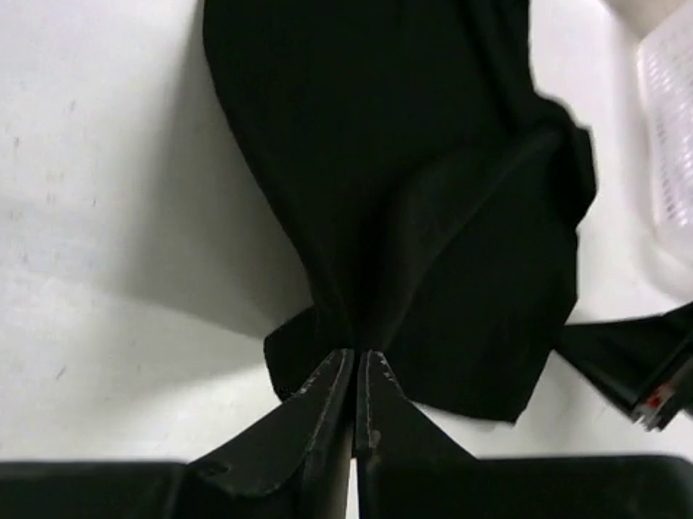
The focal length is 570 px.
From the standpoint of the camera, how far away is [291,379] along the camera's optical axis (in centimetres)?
26.8

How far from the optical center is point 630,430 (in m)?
0.501

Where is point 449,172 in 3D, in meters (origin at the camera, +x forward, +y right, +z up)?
(0.385, 0.070, 0.058)

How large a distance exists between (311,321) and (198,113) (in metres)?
0.114

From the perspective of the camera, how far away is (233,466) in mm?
73

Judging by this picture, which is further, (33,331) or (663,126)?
(663,126)

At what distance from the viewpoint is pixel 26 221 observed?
0.221m

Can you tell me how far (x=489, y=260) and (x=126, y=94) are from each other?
10.35 inches

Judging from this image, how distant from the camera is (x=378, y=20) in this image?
38.4 centimetres

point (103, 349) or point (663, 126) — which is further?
point (663, 126)

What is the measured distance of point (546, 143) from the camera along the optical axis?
475 millimetres

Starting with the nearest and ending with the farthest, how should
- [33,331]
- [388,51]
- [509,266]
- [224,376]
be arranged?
[33,331]
[224,376]
[388,51]
[509,266]

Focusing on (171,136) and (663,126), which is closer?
(171,136)

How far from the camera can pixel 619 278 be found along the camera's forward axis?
0.547 metres

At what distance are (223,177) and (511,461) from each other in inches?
10.38

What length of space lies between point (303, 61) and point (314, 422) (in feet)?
0.912

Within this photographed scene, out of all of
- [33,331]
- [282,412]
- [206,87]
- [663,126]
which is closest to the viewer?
[282,412]

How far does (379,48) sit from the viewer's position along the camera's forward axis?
37.8 cm

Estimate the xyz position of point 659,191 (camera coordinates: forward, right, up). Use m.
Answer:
(0.635, 0.359, 0.078)

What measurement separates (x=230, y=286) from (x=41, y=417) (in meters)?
0.096

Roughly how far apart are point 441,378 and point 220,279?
156mm

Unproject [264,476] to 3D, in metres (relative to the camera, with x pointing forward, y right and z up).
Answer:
(0.068, -0.010, -0.027)

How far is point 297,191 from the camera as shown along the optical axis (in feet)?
1.002
